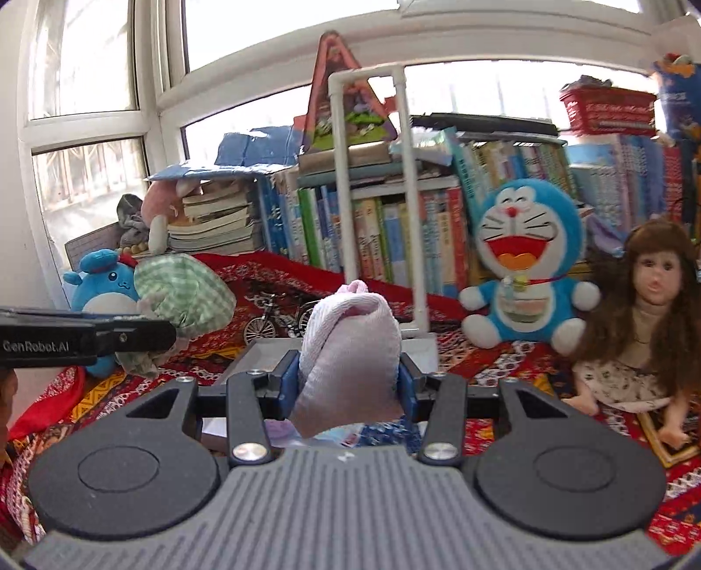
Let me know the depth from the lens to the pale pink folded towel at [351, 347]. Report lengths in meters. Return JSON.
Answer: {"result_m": 0.116}
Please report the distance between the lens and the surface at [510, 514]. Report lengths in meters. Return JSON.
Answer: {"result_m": 0.037}
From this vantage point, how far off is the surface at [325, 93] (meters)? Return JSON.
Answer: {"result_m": 0.544}
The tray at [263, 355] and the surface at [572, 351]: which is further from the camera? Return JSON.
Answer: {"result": "tray at [263, 355]"}
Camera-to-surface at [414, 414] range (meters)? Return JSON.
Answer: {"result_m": 0.093}
